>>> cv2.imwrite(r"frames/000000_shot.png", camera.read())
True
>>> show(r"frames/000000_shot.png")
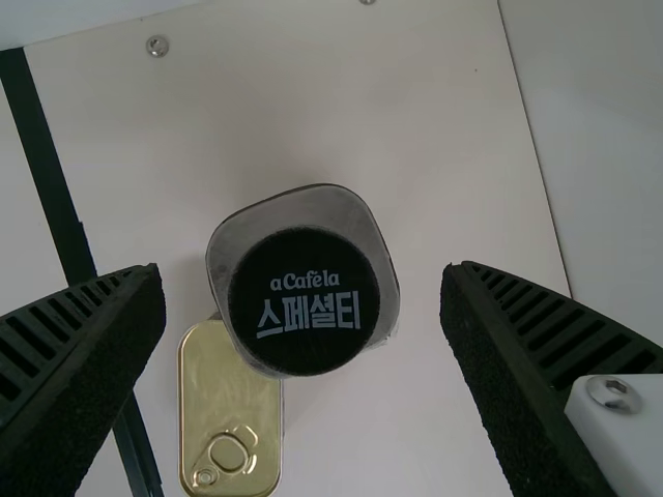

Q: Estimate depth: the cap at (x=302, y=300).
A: 10.2 centimetres.
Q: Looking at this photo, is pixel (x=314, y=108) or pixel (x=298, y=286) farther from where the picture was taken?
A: Pixel (x=314, y=108).
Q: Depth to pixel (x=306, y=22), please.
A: 26.2 centimetres.
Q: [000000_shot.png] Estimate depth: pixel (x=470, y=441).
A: 27.7 centimetres.
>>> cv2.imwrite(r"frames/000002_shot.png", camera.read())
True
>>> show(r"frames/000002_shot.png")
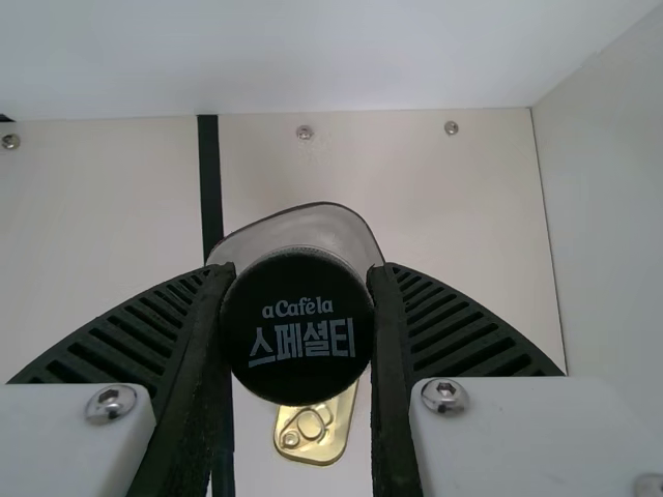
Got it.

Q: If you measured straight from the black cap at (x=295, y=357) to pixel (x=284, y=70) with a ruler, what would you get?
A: 27.1 centimetres.
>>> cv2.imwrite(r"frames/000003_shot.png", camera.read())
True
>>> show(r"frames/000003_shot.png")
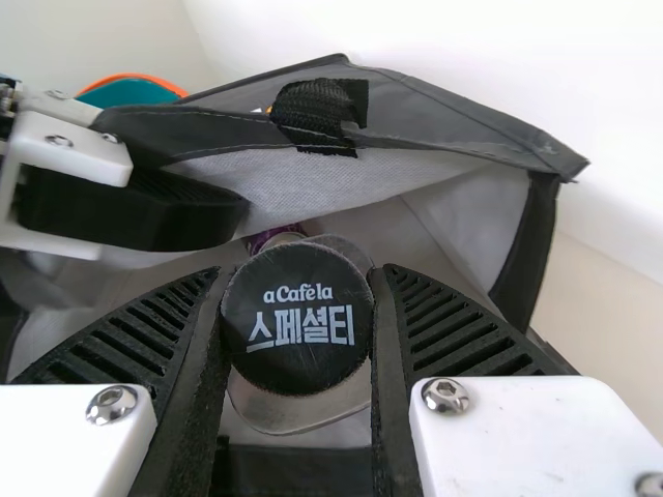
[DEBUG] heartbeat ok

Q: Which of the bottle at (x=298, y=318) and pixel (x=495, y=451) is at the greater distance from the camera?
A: The bottle at (x=298, y=318).
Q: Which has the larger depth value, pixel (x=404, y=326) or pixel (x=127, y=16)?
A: Pixel (x=127, y=16).
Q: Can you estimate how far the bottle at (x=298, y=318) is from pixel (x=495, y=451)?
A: 5.2 centimetres.
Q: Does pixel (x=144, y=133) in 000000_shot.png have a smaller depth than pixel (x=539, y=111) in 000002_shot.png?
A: Yes.
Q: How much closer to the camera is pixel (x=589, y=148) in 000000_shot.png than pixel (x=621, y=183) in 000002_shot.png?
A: 7.2 centimetres.
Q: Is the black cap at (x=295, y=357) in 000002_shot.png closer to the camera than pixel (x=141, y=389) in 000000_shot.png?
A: Yes.
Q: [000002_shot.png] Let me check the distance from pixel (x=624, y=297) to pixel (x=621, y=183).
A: 8.6 centimetres.
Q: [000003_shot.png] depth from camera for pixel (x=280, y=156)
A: 18.3 centimetres.
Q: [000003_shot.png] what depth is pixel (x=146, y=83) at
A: 63.6 centimetres.
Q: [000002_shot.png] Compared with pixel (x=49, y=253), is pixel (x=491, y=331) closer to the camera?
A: Yes.
